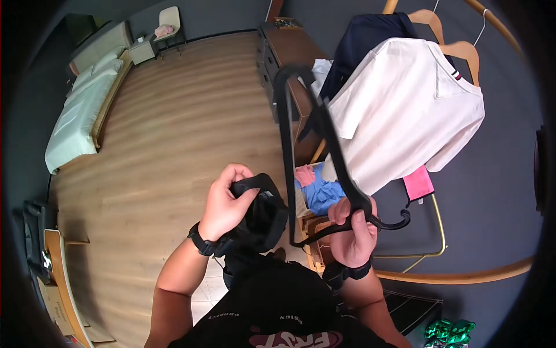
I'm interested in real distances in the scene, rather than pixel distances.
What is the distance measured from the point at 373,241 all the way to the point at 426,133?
40.5cm

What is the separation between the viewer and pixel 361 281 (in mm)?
269

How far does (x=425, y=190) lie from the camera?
53.6 cm

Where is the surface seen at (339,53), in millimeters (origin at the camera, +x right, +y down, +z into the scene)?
(165, -310, 374)

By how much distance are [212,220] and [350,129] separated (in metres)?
0.429

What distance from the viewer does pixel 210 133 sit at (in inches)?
53.37

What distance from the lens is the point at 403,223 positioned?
211 mm

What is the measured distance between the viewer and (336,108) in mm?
425

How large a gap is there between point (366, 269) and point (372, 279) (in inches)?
1.97

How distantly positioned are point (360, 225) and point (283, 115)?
3.771ft

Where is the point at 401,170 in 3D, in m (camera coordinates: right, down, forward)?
(0.474, -0.001, 0.555)

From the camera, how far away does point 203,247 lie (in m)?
0.266

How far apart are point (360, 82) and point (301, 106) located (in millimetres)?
578

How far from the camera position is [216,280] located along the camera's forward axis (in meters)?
1.103

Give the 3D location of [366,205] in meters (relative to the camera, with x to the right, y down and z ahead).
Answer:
(0.121, 0.047, 0.216)

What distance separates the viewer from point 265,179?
1.088 ft

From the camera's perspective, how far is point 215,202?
0.918ft
